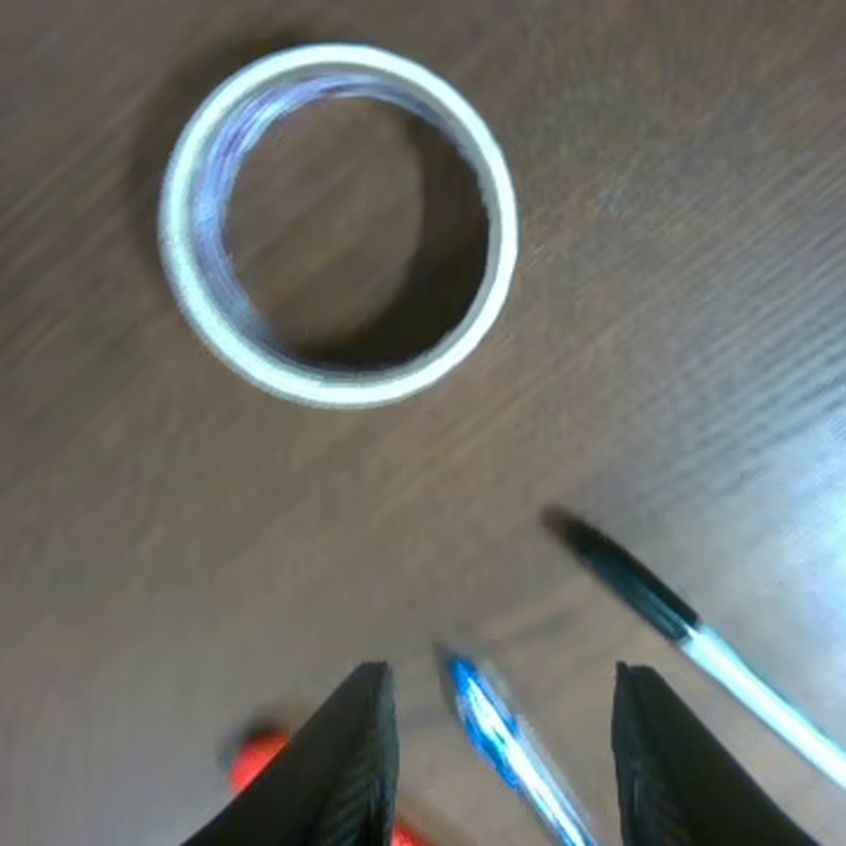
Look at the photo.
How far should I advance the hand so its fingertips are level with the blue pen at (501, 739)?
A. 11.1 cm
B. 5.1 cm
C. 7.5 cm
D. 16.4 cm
A
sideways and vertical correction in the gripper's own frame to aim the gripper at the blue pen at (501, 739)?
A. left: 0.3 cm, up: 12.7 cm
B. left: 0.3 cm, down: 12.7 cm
B
